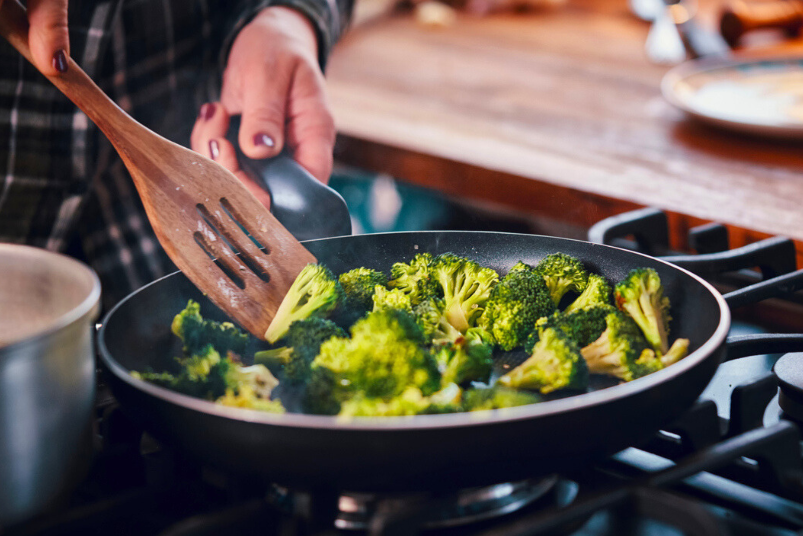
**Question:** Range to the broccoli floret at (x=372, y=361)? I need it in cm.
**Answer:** 56 centimetres.

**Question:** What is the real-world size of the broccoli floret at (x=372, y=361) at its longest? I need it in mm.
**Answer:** 59 millimetres.

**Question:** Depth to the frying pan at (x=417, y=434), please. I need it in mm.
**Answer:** 485 millimetres.

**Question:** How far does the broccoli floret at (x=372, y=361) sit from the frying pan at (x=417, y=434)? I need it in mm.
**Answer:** 79 millimetres.

